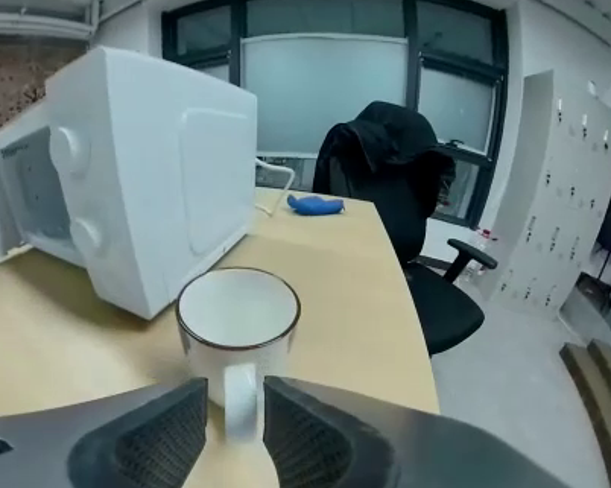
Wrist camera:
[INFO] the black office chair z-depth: 94 centimetres.
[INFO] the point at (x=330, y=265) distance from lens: 39 centimetres.
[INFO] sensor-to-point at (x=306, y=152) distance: 248 centimetres.
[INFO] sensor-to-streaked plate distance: No streaked plate in this image.
